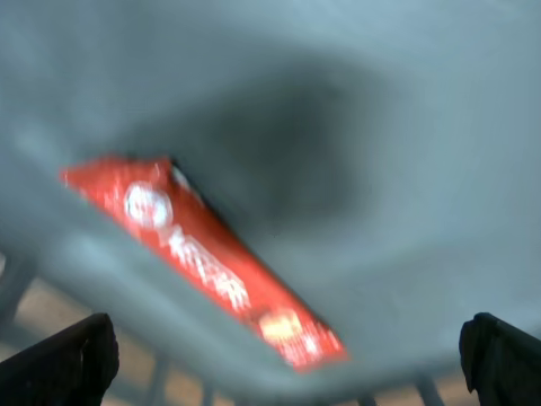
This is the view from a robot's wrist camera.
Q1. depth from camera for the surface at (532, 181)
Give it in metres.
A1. approximately 0.135 m

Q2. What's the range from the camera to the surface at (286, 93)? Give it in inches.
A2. approximately 4.3 in

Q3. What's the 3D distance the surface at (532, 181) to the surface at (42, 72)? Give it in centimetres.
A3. approximately 16.9 cm

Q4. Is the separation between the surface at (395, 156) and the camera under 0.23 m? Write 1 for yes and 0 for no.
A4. 1

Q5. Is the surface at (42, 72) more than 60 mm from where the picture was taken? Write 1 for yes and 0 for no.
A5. 1

